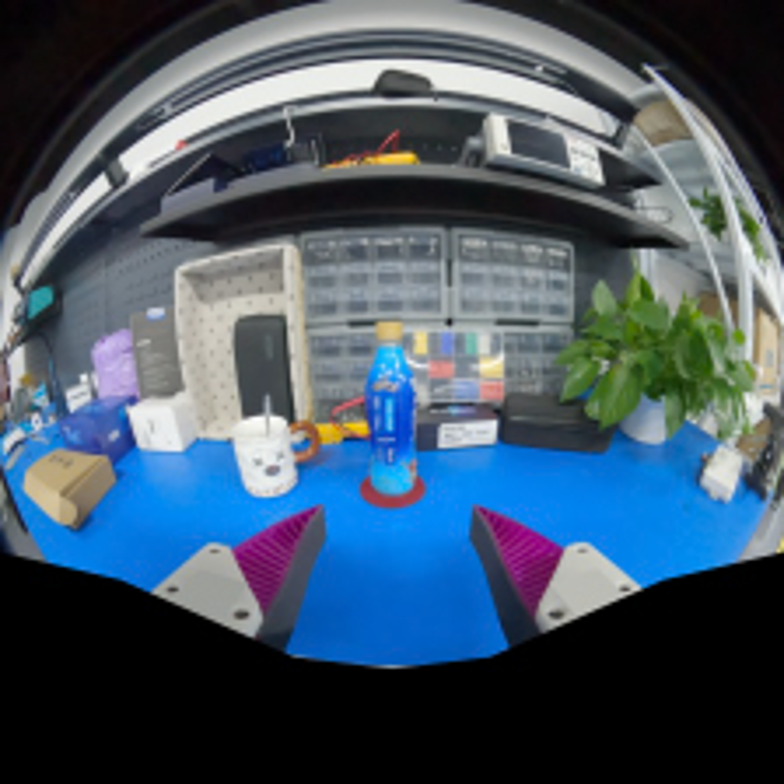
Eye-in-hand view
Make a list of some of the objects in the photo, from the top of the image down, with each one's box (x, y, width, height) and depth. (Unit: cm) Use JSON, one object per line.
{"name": "beige pegboard bin", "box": [175, 245, 137, 196], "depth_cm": 52.6}
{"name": "black rectangular case", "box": [234, 315, 60, 109], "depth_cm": 48.5}
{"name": "blue plastic bottle", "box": [364, 322, 52, 175], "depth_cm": 34.4}
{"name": "white box", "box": [130, 392, 66, 60], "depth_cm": 46.0}
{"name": "black box", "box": [500, 392, 116, 60], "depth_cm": 47.6}
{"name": "black box", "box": [416, 402, 81, 50], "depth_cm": 49.2}
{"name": "white mug", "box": [231, 416, 91, 81], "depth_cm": 36.0}
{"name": "red round coaster", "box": [360, 476, 67, 32], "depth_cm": 40.2}

